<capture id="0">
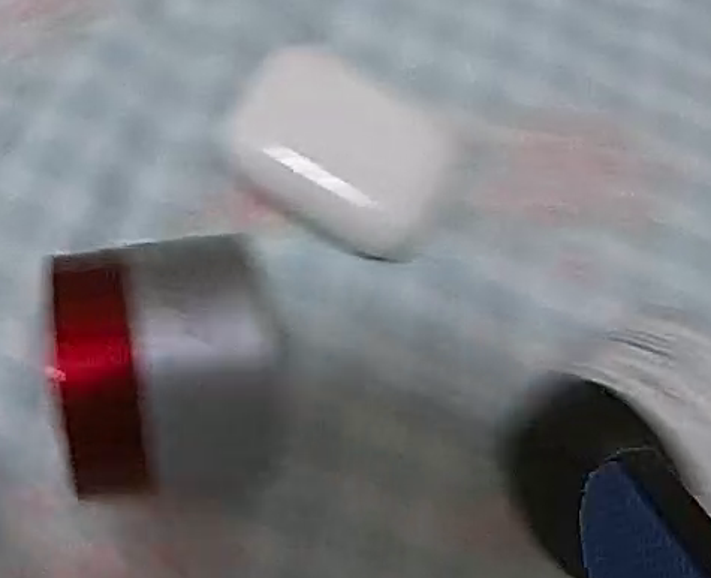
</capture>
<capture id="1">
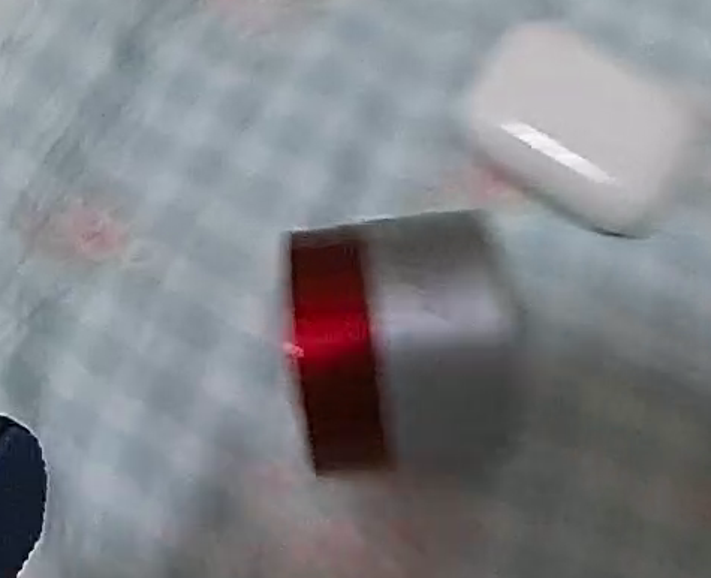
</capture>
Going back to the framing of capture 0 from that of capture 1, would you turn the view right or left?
right
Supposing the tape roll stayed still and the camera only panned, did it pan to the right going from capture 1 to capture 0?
yes
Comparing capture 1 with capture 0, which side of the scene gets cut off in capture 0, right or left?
left
